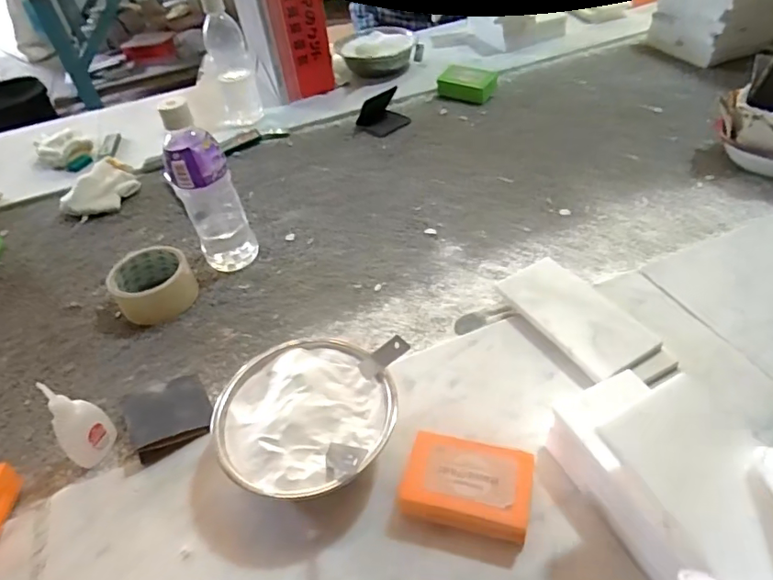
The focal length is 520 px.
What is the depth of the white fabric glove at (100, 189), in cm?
79.6
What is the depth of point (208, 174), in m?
0.576
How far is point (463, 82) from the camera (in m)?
0.933
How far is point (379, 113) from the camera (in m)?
0.870
